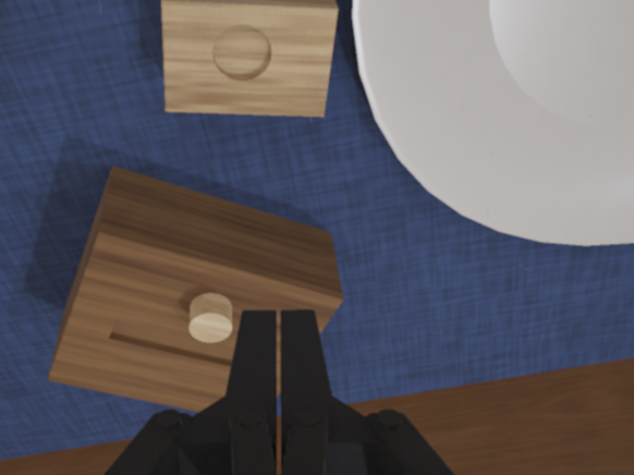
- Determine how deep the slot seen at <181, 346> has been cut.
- 4 mm
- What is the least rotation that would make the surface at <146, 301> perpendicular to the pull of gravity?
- 0°
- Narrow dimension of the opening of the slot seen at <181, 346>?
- 12 mm
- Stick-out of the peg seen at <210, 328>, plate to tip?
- 12 mm
